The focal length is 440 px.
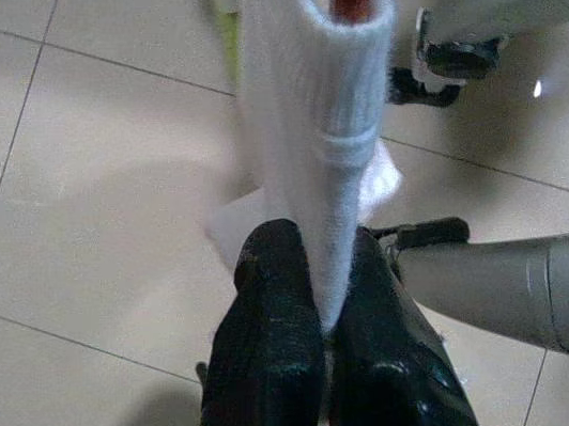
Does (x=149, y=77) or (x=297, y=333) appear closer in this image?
(x=297, y=333)

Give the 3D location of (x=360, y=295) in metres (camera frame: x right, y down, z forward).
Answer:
(0.011, 0.012, 0.063)

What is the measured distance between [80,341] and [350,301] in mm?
867

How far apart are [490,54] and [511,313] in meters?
0.30

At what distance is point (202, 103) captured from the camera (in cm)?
80.5

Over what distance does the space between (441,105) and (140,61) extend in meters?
0.56

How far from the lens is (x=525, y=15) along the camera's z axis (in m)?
0.39

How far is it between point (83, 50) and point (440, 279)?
29.91 inches

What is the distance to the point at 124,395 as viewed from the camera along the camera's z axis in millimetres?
802

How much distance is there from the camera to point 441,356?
0.06m

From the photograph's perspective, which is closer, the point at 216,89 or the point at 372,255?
the point at 372,255

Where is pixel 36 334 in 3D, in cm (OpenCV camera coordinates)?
(-46.7, 23.0, 80.5)

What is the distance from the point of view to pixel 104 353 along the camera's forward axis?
0.80m

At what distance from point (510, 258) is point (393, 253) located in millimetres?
185

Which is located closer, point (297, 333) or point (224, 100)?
point (297, 333)

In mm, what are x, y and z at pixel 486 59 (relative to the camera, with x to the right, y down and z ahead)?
(229, -175, 498)

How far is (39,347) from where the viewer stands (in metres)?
0.81

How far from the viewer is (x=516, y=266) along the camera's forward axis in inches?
13.69

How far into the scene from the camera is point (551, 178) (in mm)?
793

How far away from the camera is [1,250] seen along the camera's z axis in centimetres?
80.8

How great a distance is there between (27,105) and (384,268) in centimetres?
92.7
